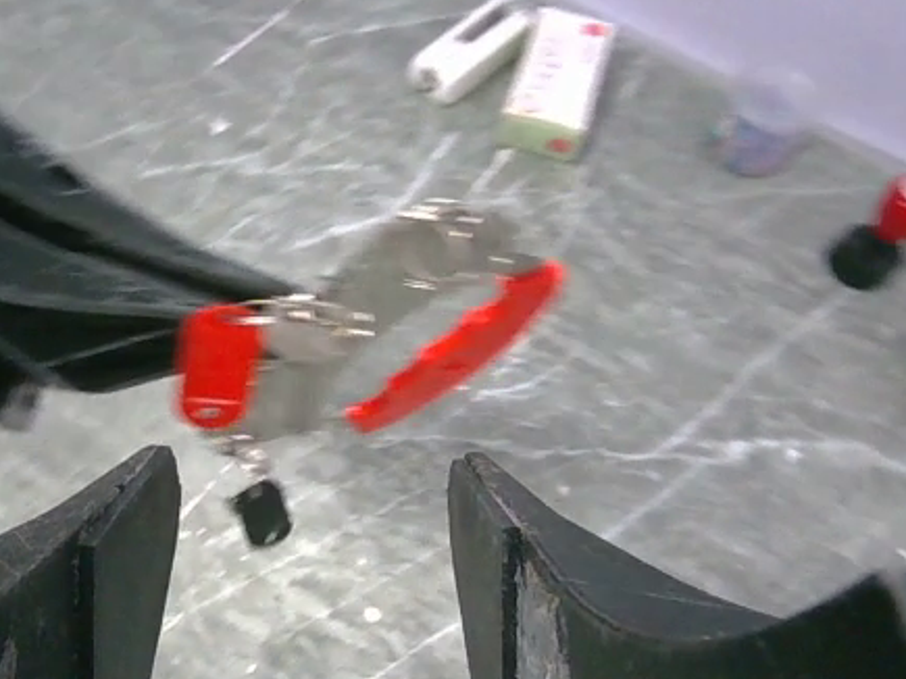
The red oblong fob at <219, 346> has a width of 2.3 centimetres.
